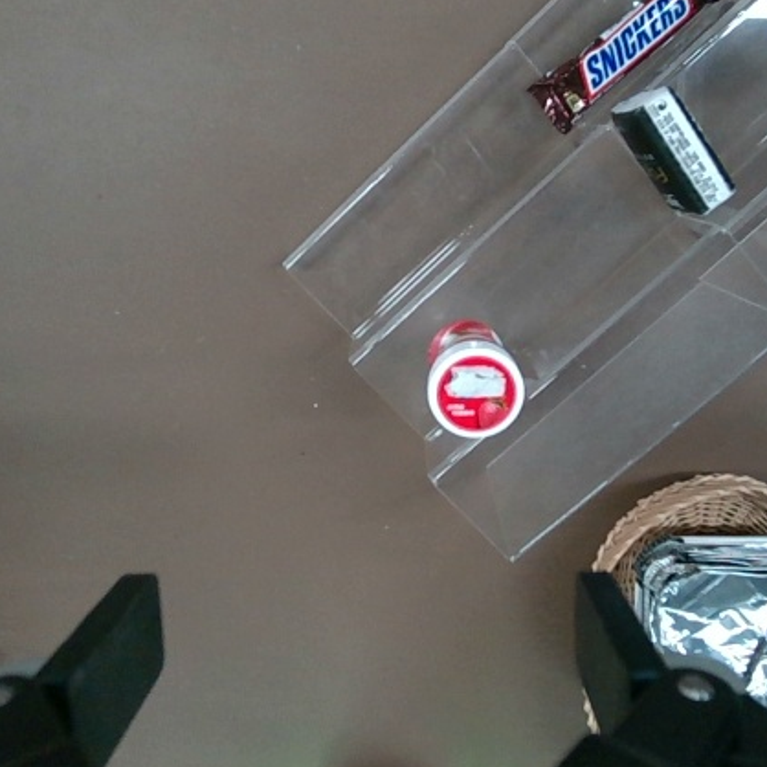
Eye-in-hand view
### Relative to my fingertips, how far to the side is the red-lidded canister at (476, 382)?
[A] 4.2 centimetres to the left
[B] 4.2 centimetres to the right
[B]

### How far ahead of the fingertips, along the approach axis, is the red-lidded canister at (476, 382)?
[A] 4.0 centimetres
[B] 24.4 centimetres
[C] 7.3 centimetres
[D] 13.3 centimetres
[B]

